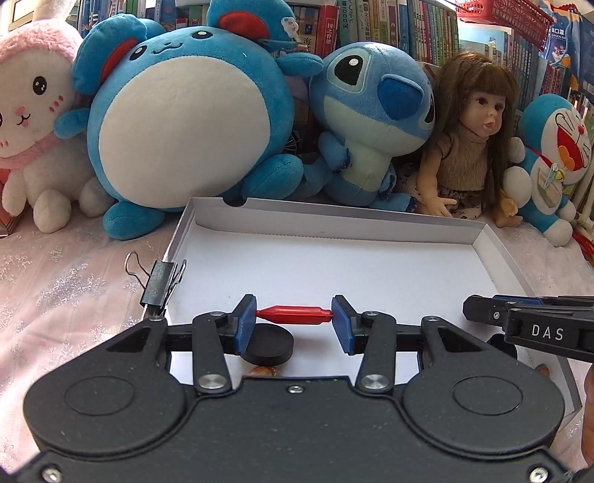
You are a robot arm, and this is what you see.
Tell me if the black binder clip seen at (159, 282) is nearer to the camera than 10 inches.
Yes.
Given 20 inches, is the doll seen at (467, 148) nearer the camera than that?
Yes.
How far is the small red rod seen at (294, 315) from where the picture was taken? Use inches. Number only.
5.9
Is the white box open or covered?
open
Estimate how far from the lens the black disc seen at (268, 347) is. Use inches. Number only.
5.6
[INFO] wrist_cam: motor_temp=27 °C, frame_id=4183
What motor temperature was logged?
27 °C
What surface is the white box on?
a pale pink patterned cloth
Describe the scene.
A black gripper with blue tips holds a small red object over a shallow white box that has a binder clip on its edge. Behind the box sit several plush toys, mostly blue, and a doll with long brown hair. Rows of books fill the background.
